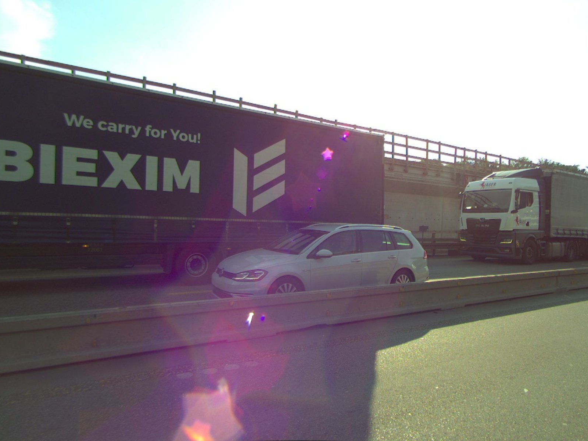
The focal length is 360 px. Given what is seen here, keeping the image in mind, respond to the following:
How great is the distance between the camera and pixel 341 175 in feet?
33.0

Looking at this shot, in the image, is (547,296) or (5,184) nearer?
(5,184)

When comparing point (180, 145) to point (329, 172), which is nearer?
point (180, 145)

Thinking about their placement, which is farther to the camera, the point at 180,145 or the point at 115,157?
the point at 180,145

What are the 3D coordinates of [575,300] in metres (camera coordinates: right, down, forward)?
(5.78, 1.58, 7.31)

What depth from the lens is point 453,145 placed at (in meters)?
22.2

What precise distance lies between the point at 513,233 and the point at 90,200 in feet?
49.1

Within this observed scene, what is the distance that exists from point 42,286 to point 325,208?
6.61 m

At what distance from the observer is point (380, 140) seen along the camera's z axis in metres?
10.9

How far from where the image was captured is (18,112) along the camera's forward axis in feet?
21.5

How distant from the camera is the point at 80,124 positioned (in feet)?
23.1

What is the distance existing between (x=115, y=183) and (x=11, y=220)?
5.85 ft

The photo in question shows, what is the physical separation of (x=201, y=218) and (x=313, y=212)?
3.00 meters

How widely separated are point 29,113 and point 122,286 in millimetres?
3563

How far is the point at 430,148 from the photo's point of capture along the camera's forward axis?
21.4 metres

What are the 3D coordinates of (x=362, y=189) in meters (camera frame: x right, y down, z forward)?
(1.99, -0.87, 10.49)

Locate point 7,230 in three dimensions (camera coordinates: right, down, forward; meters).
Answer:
(-5.05, 0.17, 6.47)

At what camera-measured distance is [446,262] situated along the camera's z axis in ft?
44.9

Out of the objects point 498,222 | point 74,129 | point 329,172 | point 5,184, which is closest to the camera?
point 5,184

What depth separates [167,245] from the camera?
320 inches

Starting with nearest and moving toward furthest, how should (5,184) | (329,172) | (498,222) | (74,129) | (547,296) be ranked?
1. (5,184)
2. (74,129)
3. (547,296)
4. (329,172)
5. (498,222)

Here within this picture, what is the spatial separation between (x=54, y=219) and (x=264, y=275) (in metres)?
4.19

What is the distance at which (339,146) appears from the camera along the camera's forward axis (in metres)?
10.0
